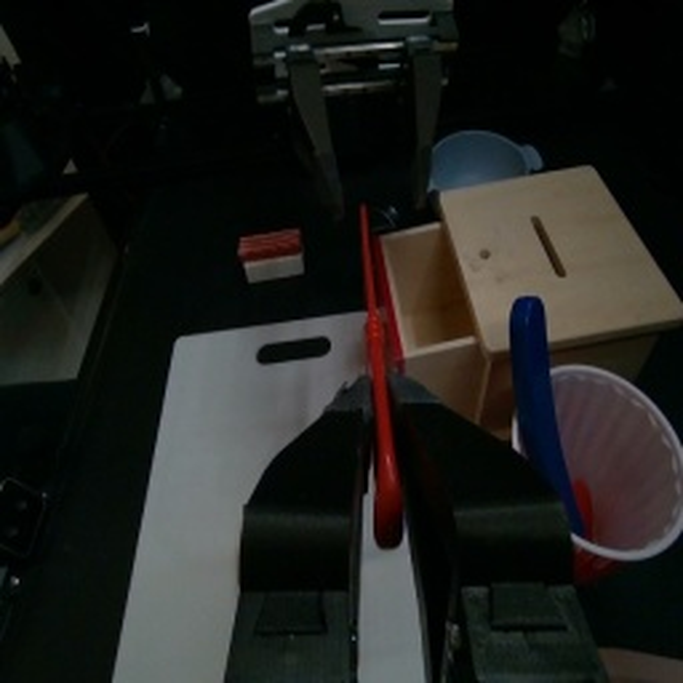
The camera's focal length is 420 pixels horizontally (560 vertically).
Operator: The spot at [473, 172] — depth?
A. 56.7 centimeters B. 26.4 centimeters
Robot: A. 56.7 centimeters
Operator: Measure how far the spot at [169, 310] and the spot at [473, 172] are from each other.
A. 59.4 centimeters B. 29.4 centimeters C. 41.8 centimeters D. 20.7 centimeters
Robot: C. 41.8 centimeters
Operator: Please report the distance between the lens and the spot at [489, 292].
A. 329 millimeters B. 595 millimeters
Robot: A. 329 millimeters
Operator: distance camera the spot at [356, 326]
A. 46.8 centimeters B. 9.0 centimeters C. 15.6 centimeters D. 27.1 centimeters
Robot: A. 46.8 centimeters
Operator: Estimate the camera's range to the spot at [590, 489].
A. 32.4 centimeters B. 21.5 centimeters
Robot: A. 32.4 centimeters
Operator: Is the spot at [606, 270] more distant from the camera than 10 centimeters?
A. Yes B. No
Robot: A. Yes
